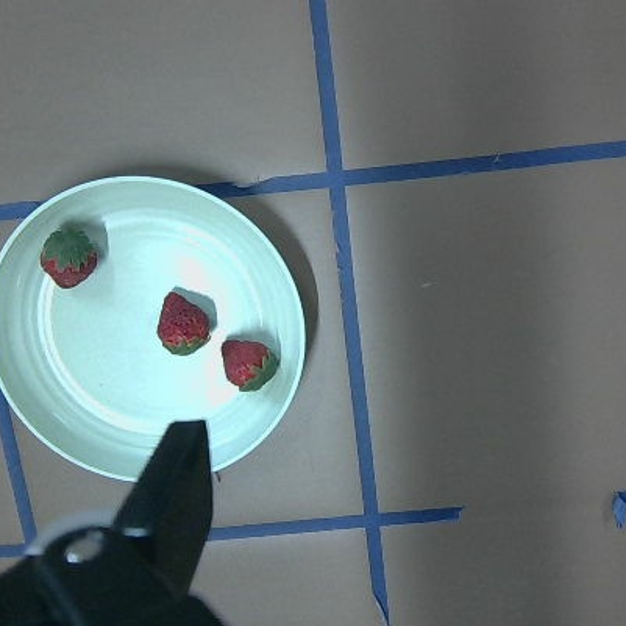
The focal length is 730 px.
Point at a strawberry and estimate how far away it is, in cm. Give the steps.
Position in the image: (69, 258)
Edge pixels: (50, 234), (85, 276)
Size in the image = sqrt((85 - 50)^2 + (276 - 234)^2) = 55 px
True size ≈ 3.2 cm
Depth = focal length * true size / size in the image = 730 * 3.2 / 55 = 42.5 cm
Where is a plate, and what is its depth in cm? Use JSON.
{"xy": [83, 367], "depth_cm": 47.5}
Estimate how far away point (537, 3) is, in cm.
42.9
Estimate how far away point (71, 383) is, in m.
0.476
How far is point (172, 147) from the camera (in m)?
0.449
